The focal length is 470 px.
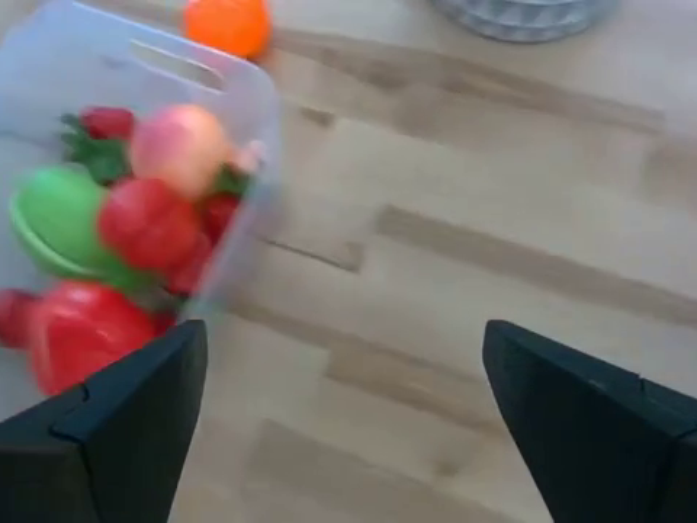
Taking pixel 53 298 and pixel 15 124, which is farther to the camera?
pixel 15 124

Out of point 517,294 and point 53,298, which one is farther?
point 517,294

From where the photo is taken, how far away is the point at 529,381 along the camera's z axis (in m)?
0.092

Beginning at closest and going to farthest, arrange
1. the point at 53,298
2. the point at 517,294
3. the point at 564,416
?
the point at 564,416 → the point at 53,298 → the point at 517,294

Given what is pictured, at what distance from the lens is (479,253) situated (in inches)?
10.33

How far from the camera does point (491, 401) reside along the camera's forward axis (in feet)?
0.797

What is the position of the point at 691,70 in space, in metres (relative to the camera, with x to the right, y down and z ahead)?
(0.197, -0.110, 0.285)

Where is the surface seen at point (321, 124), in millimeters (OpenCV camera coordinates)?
(-17, -83, 286)

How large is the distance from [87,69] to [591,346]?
348 mm

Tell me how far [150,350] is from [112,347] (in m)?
0.140

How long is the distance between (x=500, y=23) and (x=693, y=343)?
19.4 centimetres

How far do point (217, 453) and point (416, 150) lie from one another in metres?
0.199

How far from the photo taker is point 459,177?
0.898ft

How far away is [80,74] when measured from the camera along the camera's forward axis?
0.994 ft

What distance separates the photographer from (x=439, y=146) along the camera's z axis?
0.279m

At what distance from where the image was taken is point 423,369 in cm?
24.8

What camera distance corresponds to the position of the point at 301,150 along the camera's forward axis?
28.2 centimetres
